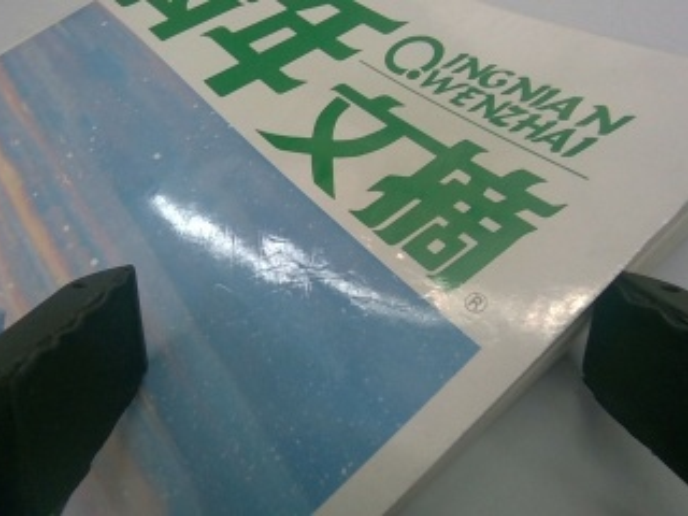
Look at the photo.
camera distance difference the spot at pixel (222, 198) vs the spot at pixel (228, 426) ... 1.2 inches.
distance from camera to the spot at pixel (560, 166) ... 4.0 inches.
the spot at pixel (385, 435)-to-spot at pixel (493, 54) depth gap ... 2.4 inches.
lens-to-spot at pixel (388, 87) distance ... 5.4 inches.
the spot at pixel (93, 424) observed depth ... 2.8 inches.
